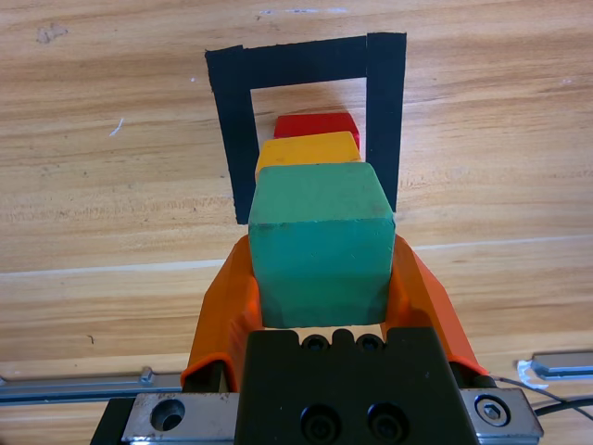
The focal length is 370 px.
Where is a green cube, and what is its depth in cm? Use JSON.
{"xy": [319, 242], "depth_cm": 10.5}
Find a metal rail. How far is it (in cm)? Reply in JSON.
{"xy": [74, 388], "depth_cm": 30.8}
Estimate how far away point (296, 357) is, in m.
0.07
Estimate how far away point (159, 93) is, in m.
0.20
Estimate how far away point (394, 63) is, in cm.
18.9
